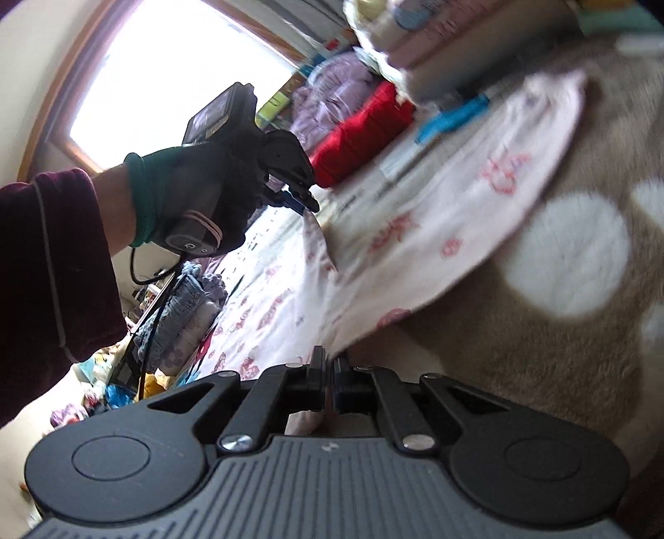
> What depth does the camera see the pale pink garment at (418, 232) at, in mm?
Maybe 185 millimetres.
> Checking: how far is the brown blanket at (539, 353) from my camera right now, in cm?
Close to 8.3 centimetres.
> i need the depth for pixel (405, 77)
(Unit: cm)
Around 31.2 centimetres.
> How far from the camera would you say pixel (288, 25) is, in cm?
Roughly 133.7 centimetres.
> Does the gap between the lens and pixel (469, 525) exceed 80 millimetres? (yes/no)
No
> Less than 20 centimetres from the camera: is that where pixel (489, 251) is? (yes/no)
Yes
